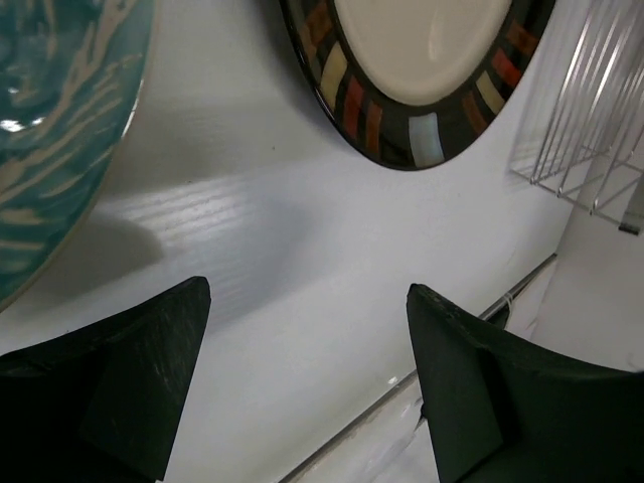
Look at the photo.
> Which is farther away in this picture, the point at (404, 36) or the point at (201, 279)?
the point at (404, 36)
> Is the point at (9, 359) less than 3 centimetres away from where the picture was taken?
no
> How far apart, point to point, are the point at (201, 279) and the point at (441, 461) (cm)?
around 9.7 centimetres
> Depth reading at the point at (441, 461) (cm)?
around 10.6 centimetres
> depth from camera for the point at (372, 120)
In cm, please.
around 17.8 centimetres
> Could you estimate how far the point at (435, 205) is from the camera (cm)?
around 29.5 centimetres
> Could you estimate how far the point at (180, 36) is from the camera (cm)?
around 12.6 centimetres
